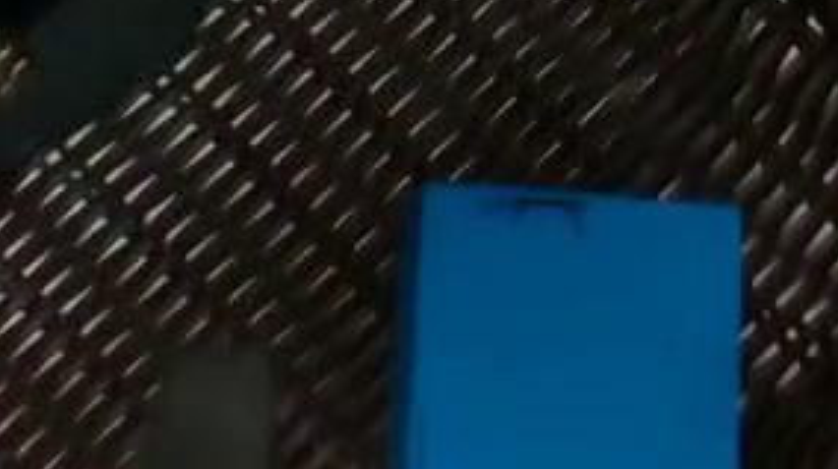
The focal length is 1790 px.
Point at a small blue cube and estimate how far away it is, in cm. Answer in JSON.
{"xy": [570, 376], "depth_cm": 33.2}
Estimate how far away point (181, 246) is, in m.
0.401
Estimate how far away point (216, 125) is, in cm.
40.8
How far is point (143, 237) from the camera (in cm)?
40.1
